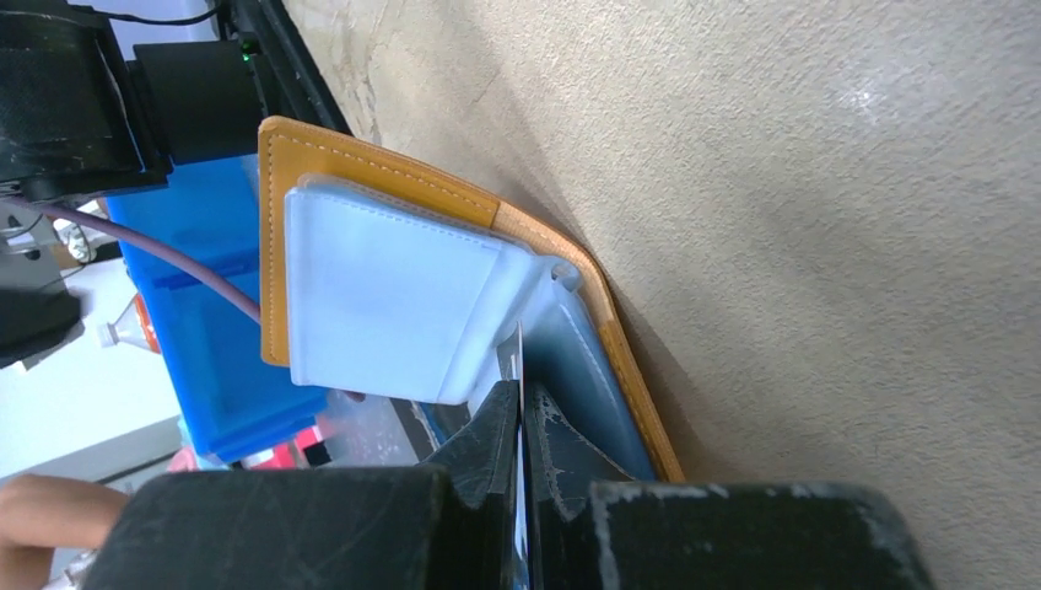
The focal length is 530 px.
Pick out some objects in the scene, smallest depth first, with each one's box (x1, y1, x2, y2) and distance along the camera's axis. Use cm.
- blue plastic bin: [108, 159, 325, 462], 44.6 cm
- plastic bottle: [96, 294, 160, 353], 71.6 cm

